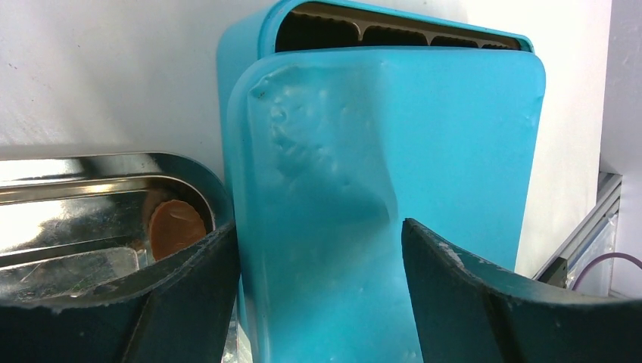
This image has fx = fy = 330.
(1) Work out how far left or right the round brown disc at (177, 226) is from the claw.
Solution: Left by 6.7 centimetres
